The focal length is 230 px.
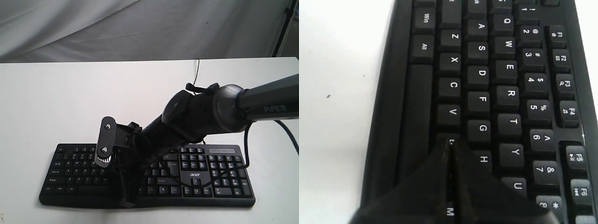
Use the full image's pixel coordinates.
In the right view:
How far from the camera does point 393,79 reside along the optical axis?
156 mm

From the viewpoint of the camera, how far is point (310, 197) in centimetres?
14.4

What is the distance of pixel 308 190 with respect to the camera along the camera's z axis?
146 millimetres

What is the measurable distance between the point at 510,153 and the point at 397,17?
0.126 m

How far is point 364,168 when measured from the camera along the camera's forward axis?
0.494 feet

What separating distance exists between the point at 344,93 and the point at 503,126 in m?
0.114

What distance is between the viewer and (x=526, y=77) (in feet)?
0.501

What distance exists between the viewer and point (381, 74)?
0.161 m

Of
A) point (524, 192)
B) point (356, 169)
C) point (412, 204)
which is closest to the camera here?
point (412, 204)

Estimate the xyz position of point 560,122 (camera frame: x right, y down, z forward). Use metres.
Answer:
(0.070, 0.012, 0.144)

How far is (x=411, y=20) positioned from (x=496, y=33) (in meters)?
0.063

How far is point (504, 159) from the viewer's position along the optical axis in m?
0.135

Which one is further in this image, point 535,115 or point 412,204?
point 535,115

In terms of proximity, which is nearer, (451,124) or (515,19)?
(451,124)

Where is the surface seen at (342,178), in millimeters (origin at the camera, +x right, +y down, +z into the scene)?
(-67, 48, 149)

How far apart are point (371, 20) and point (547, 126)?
0.155 m

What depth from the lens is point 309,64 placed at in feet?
0.570
